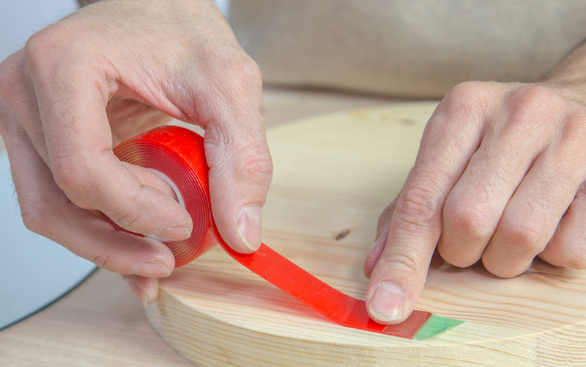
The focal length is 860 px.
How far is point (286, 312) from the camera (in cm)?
30.5
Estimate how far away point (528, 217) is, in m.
0.29
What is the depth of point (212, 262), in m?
0.34
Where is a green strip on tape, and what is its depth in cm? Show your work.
Location: (435, 326)
Edge pixels: (413, 335), (461, 320)
Apparent size = sqrt((461 - 413)^2 + (335 - 320)^2) = 50 px
Physical size: about 1.7 cm
Distance from the camera = focal length * physical size / apparent size = 860 * 1.7 / 50 = 29.2 cm
